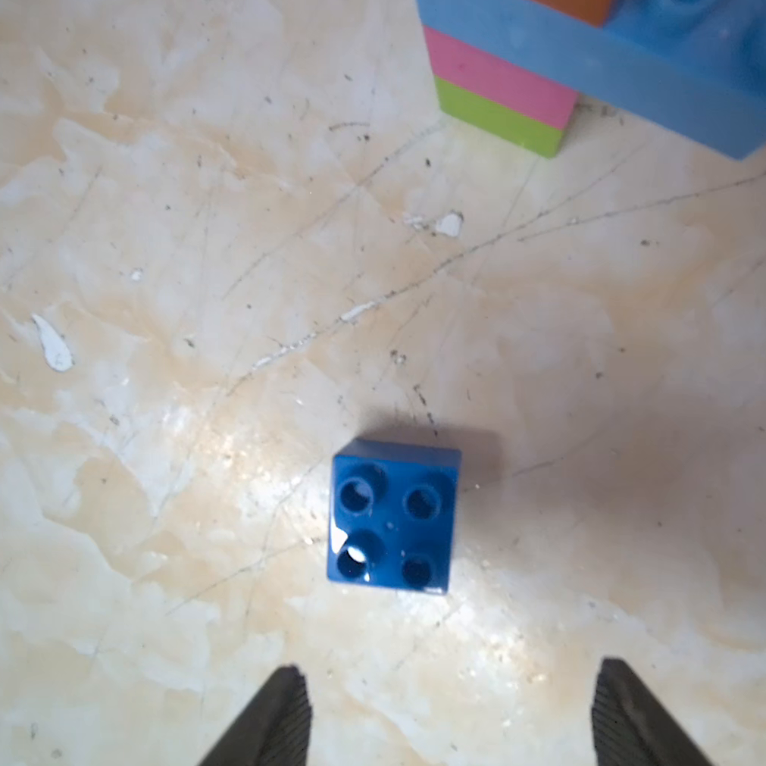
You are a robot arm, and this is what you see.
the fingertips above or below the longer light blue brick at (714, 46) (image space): Below
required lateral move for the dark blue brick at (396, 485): Left
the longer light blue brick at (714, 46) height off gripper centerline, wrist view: 9.9 centimetres up
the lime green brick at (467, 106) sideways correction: 0.5 centimetres to the right
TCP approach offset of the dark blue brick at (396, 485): 4.4 centimetres
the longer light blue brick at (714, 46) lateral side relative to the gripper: Right
